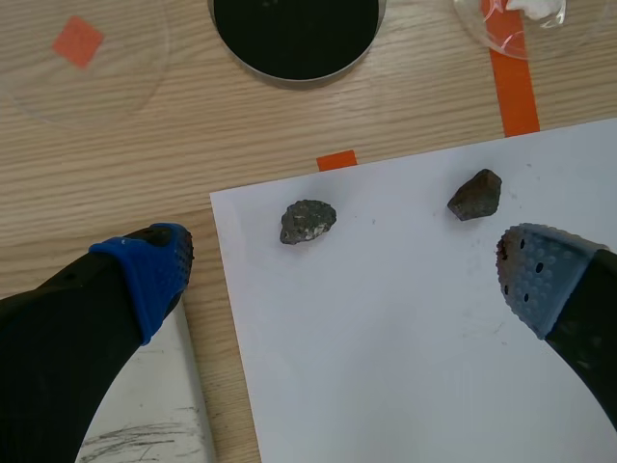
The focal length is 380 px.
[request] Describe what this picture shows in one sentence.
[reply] Two gripper fingers with blue tips reach over a wooden table where two small dark rocks lie on a white sheet of paper, with round dishes and orange tape nearby.
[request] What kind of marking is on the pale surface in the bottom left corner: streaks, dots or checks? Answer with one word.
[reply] Streaks
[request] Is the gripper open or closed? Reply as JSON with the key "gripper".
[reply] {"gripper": "open"}
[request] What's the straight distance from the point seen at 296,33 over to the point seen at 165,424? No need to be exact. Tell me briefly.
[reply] roughly 20 centimetres
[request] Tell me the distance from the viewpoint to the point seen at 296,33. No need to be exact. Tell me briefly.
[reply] Roughly 19 centimetres.
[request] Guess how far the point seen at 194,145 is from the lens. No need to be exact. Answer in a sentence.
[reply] Its depth is about 19 centimetres.
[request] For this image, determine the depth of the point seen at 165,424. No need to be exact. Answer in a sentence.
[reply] It's roughly 18 centimetres from the lens.
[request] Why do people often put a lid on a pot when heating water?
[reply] A lid keeps the heat in, so the water boils sooner.
